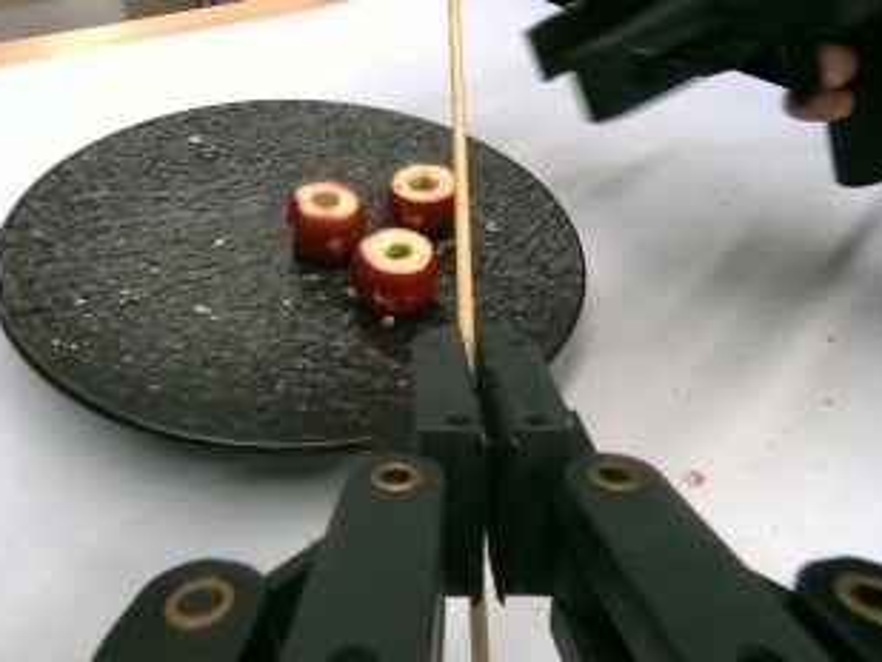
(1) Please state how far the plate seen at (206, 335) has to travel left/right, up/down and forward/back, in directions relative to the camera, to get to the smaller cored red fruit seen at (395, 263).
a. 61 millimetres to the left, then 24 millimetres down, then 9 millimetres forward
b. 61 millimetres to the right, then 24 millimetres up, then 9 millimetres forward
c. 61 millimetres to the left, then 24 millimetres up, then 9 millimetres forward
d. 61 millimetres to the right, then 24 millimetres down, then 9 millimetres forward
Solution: b. 61 millimetres to the right, then 24 millimetres up, then 9 millimetres forward
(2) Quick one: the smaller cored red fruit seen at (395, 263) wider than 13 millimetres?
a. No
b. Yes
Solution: b. Yes
